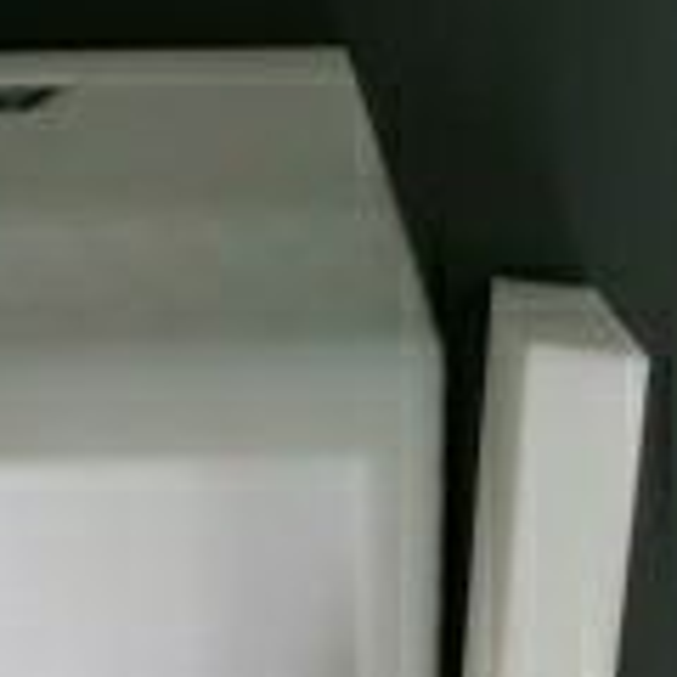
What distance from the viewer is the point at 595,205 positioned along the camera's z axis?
0.587ft

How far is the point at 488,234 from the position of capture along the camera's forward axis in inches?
7.04

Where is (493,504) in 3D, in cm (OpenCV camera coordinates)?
(3.0, 1.8, 17.0)

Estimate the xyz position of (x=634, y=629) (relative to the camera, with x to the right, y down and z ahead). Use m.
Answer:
(0.064, 0.035, 0.192)

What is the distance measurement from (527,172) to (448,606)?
2.13 inches

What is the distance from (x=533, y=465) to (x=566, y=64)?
0.047 m

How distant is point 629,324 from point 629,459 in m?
0.031

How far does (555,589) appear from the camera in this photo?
16.0 centimetres

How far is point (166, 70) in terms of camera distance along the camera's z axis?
0.549 feet

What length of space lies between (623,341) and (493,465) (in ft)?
0.091

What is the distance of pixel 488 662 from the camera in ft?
0.552

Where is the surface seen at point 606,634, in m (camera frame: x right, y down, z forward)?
(0.048, 0.030, 0.161)

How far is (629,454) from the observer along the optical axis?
156mm

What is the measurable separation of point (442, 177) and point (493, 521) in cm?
3.9

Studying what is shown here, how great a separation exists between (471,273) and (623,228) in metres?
0.030

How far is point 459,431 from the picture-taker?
7.27 inches

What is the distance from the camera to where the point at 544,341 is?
157 mm

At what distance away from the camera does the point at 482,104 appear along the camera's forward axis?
17.5cm
